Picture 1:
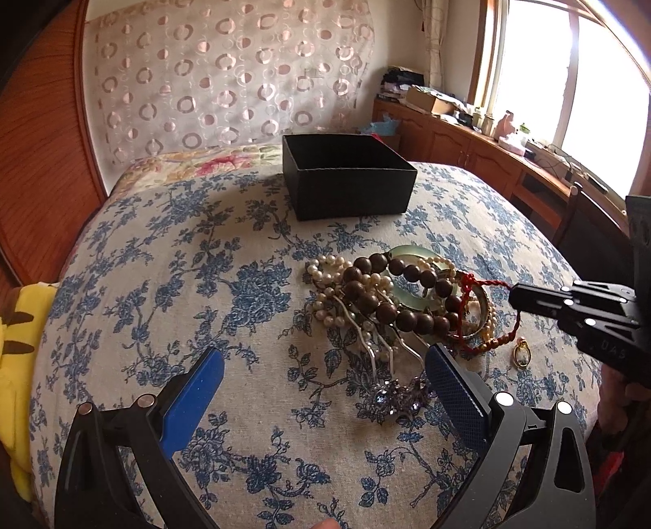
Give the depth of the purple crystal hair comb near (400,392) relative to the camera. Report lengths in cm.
The depth of the purple crystal hair comb near (400,392) is 12.5 centimetres.
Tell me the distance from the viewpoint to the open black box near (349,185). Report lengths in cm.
The open black box near (349,185) is at a depth of 23.0 centimetres.
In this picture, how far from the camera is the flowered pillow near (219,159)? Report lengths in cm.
As far as I can tell, the flowered pillow near (219,159) is 107.7 centimetres from the camera.
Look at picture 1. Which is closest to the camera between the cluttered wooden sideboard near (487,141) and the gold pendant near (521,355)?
Of the cluttered wooden sideboard near (487,141) and the gold pendant near (521,355), the camera is closer to the gold pendant.
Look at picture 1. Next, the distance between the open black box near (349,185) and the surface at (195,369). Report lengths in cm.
A string stretched from the open black box near (349,185) to the surface at (195,369) would measure 20.6 centimetres.
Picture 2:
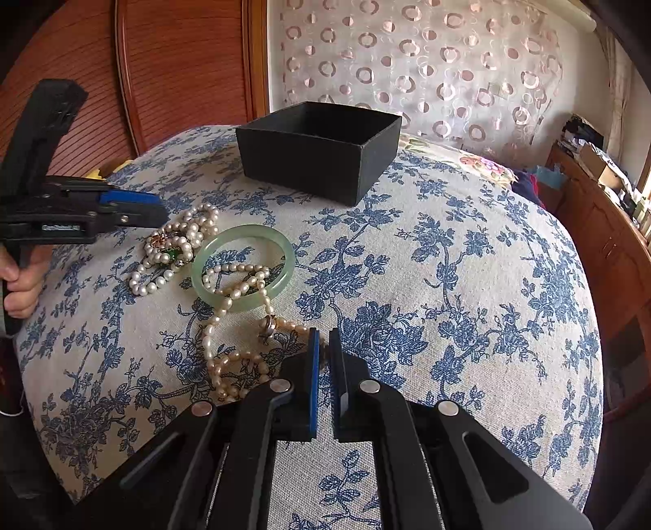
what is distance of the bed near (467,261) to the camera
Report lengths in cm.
The distance from the camera to the bed near (467,261) is 17.0 centimetres.
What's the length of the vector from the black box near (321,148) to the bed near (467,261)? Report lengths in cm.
The 3D distance between the black box near (321,148) and the bed near (467,261) comes to 14.2 centimetres.
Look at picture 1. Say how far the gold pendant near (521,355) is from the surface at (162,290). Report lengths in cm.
Measured in 3D, the distance from the gold pendant near (521,355) to the surface at (162,290) is 30.7 centimetres.
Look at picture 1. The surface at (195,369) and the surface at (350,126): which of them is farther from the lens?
Comparing how far the surface at (195,369) and the surface at (350,126) are from the camera, the farther is the surface at (350,126).
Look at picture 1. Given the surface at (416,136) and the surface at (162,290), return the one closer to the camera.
Of the surface at (416,136) and the surface at (162,290), the shallower in depth is the surface at (162,290).
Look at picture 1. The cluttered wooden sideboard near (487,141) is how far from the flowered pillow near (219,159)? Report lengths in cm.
The distance separating the flowered pillow near (219,159) and the cluttered wooden sideboard near (487,141) is roughly 145.5 centimetres.
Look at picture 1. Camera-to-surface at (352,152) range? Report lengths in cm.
The estimated depth of the surface at (352,152) from the camera is 32.2 centimetres.
